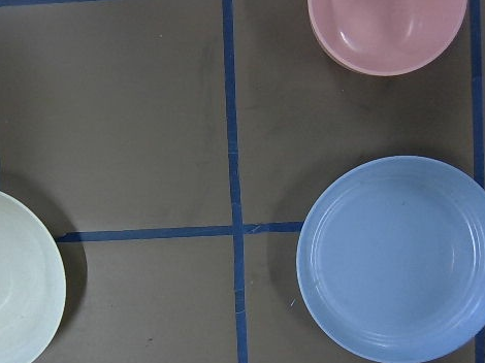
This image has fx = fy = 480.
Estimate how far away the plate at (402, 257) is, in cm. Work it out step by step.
True size ≈ 20.0 cm
Opposite edges: (328, 335), (478, 184)
Size in the image = sqrt((478 - 328)^2 + (335 - 184)^2) = 213 px
Depth = focal length * true size / size in the image = 480 * 20.0 / 213 = 45.1 cm
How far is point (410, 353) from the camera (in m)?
0.472
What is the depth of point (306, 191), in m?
0.482
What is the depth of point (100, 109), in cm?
48.6
